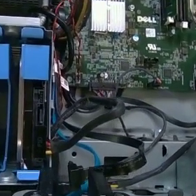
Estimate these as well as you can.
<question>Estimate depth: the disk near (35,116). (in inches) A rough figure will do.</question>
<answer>8 inches</answer>
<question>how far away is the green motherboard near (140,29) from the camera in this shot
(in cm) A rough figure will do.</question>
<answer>38 centimeters</answer>
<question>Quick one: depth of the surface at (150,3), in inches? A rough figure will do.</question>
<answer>15 inches</answer>
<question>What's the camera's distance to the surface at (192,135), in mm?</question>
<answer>374 millimeters</answer>
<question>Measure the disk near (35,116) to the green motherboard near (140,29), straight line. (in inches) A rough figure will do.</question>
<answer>9 inches</answer>
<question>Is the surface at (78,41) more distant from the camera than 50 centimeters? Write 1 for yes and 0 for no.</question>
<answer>0</answer>
